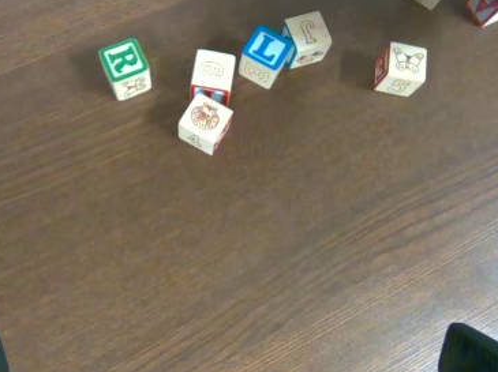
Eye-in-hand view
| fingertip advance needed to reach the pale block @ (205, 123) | 24.1 cm |
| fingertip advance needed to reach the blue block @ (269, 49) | 28.4 cm |
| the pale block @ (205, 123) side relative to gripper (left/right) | left |
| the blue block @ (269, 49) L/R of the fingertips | right |
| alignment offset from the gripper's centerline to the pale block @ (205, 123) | left: 1.5 cm; down: 2.3 cm |
